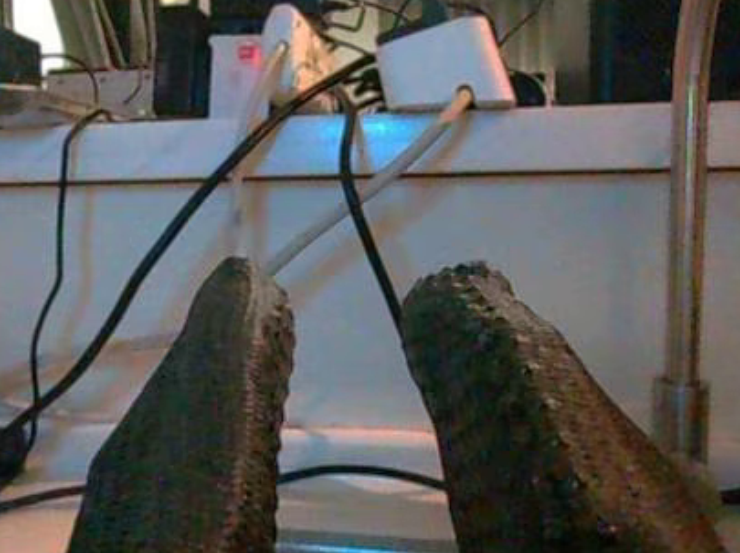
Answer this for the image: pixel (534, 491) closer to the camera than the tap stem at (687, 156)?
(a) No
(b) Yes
(b)
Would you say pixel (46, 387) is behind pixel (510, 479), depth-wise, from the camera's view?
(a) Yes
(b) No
(a)
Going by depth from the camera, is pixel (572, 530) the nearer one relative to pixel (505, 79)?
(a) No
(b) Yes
(b)
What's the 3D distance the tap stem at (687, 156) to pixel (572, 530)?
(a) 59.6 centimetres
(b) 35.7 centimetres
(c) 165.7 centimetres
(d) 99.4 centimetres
(b)
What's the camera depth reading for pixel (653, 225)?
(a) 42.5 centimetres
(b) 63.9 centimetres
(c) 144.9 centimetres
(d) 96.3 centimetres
(a)
